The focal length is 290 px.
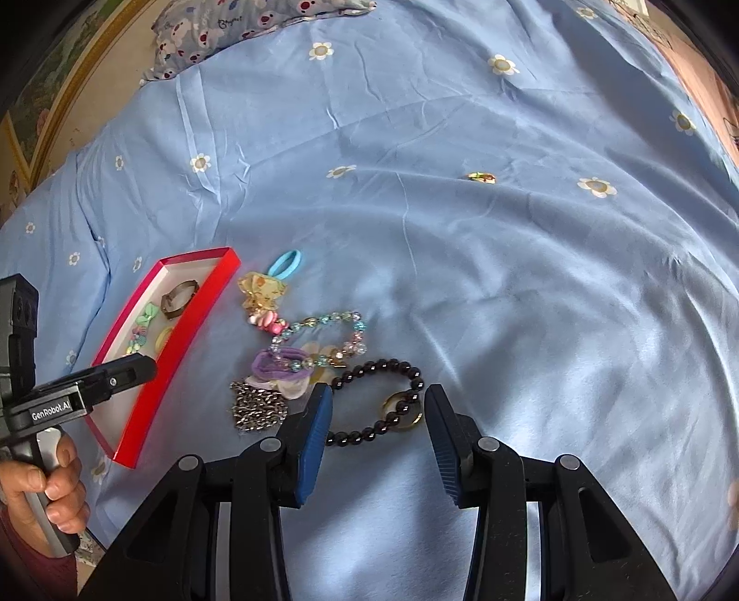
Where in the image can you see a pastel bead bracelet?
[323, 321]

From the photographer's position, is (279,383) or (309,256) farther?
(309,256)

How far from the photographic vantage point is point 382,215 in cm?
25.4

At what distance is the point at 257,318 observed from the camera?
23.8cm

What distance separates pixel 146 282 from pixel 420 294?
448 millimetres

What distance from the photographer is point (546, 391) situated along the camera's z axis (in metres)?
0.118

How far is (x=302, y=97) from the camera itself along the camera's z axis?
39.3 cm

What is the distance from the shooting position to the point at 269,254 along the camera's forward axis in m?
0.311

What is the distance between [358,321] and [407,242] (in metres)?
0.078

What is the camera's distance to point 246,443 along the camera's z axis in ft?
0.528

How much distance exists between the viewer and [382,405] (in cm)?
15.4

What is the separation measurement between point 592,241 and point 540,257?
0.162 ft

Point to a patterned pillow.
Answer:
[259, 23]

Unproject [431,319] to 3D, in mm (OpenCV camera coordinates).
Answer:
(36, 2, 179)

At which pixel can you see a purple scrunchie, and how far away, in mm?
[276, 363], 187 mm

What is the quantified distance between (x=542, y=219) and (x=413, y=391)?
0.547ft

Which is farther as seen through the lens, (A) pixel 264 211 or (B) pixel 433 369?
(A) pixel 264 211

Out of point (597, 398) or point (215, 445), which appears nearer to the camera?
point (597, 398)

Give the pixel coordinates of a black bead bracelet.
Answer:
(393, 363)

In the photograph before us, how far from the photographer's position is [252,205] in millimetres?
412

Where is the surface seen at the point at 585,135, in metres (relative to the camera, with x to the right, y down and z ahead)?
(0.311, -0.268, 0.266)

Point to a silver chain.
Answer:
[257,407]
